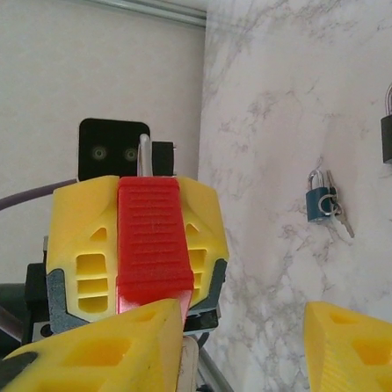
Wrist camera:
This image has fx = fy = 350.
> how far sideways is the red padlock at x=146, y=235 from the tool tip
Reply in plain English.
2.9 cm left or so.
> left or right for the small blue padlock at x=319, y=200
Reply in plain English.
I'd say right.
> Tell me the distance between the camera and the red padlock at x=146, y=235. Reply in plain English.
Depth: 10.2 cm.
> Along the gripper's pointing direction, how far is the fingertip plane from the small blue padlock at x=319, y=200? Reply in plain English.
The small blue padlock at x=319, y=200: 17.2 cm.
